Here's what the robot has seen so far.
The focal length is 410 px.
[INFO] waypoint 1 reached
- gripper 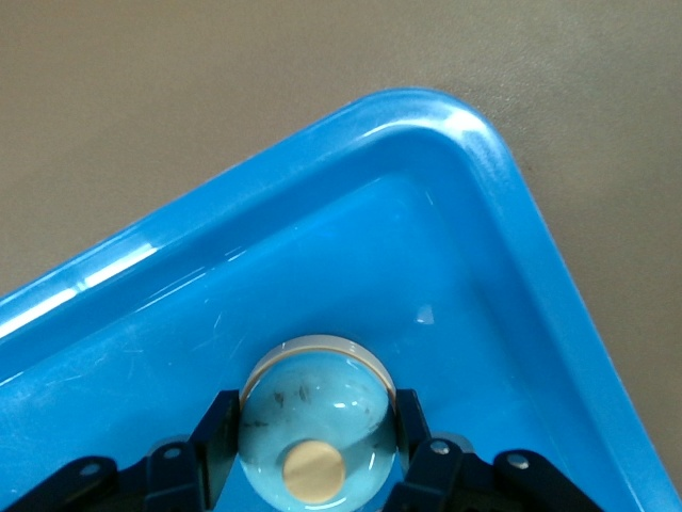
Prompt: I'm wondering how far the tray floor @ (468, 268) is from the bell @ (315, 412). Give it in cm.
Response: approximately 7.9 centimetres

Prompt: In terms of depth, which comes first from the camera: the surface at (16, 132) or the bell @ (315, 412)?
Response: the bell @ (315, 412)

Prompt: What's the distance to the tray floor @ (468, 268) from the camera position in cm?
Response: approximately 16.3 centimetres

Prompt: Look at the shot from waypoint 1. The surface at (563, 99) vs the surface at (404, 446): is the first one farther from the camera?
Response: yes

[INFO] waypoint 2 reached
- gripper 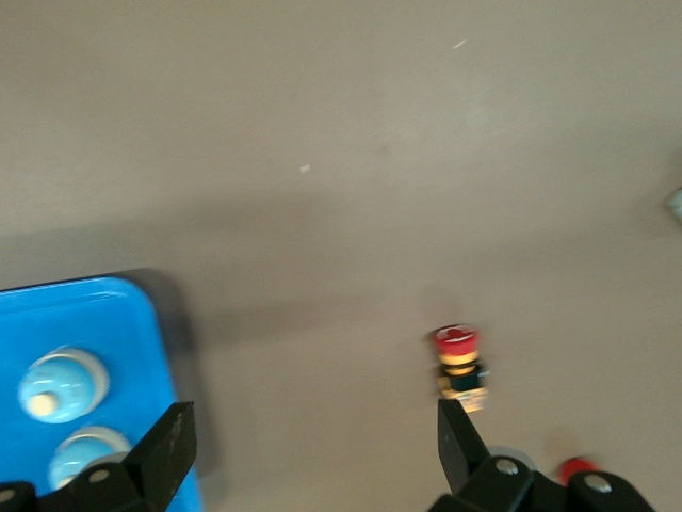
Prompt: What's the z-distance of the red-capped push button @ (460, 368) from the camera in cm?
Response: approximately 37.8 centimetres

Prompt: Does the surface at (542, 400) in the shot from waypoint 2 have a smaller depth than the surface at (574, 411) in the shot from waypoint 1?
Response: no

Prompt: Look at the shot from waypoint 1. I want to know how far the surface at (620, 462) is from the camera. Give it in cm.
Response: approximately 14.2 centimetres

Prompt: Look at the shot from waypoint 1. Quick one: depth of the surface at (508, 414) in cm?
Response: approximately 17.1 centimetres

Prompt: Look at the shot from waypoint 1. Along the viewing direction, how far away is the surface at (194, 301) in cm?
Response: approximately 16.6 centimetres

